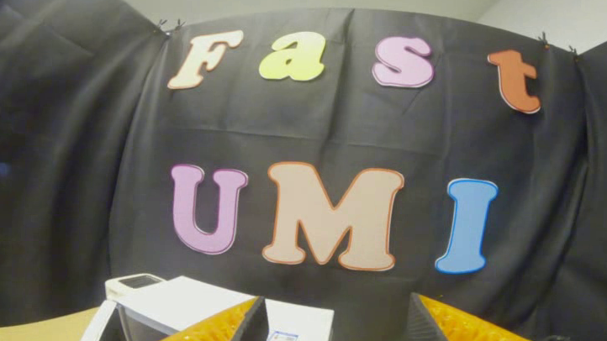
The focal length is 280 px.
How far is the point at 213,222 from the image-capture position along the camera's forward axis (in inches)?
30.65

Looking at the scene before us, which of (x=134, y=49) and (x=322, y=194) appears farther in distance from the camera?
(x=134, y=49)

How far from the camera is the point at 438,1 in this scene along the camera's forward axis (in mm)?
1506

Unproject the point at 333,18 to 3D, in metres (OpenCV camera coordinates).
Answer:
(0.091, -0.650, 0.860)

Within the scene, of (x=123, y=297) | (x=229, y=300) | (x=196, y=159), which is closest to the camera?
(x=123, y=297)

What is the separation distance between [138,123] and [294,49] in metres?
0.672

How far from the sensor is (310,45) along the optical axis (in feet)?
2.783

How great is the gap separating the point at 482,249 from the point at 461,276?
10.8 centimetres

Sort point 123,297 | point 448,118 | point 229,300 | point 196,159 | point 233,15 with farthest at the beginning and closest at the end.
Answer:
1. point 233,15
2. point 196,159
3. point 448,118
4. point 229,300
5. point 123,297

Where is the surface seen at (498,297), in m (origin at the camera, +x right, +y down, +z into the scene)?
(0.571, 0.428, 0.556)

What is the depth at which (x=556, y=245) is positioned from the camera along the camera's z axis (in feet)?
1.705

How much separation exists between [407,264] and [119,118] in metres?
1.174

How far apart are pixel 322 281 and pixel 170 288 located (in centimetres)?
40.4

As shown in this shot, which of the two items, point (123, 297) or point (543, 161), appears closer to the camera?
point (123, 297)

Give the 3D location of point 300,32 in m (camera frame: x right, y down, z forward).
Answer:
(-0.027, -0.578, 0.873)

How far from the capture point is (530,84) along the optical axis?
62.7 cm

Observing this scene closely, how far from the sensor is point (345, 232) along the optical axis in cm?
69.3

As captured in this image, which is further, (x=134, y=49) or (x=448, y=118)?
(x=134, y=49)

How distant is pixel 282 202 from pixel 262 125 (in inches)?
10.77

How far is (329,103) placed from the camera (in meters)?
0.778

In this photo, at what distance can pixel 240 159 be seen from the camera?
31.49 inches

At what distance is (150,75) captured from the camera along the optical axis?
967 mm

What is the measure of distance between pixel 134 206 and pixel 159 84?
21.69 inches
